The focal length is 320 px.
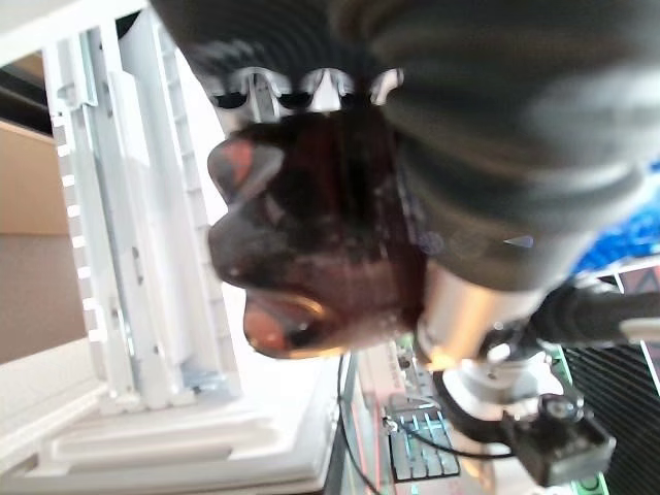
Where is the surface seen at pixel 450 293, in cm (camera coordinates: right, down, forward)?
(2.8, 0.7, 7.9)

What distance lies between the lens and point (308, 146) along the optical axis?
8.8 cm

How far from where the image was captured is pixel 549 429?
0.777 ft

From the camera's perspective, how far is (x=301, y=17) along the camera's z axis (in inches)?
2.48

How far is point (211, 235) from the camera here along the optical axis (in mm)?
93

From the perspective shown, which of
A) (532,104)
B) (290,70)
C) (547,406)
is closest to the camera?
(532,104)

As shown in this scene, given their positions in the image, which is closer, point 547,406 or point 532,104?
point 532,104

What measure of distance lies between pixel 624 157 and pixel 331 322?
0.224 feet

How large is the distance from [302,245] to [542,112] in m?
0.058

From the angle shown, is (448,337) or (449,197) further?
(448,337)

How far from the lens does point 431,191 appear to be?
0.204ft

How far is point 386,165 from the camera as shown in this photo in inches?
3.42

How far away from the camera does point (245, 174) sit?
91mm

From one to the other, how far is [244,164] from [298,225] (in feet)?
0.078

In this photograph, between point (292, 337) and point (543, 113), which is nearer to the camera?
point (543, 113)

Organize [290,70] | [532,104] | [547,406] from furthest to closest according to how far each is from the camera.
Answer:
1. [547,406]
2. [290,70]
3. [532,104]

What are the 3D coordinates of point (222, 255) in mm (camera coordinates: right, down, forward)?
(-32, -3, 90)

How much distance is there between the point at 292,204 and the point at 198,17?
0.043 metres

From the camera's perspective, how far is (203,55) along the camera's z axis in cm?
7.5

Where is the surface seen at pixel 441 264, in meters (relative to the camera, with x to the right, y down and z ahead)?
(0.024, 0.000, 0.074)

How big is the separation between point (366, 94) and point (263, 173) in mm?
36

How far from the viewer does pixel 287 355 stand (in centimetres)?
9.3

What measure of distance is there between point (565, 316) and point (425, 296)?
0.523ft
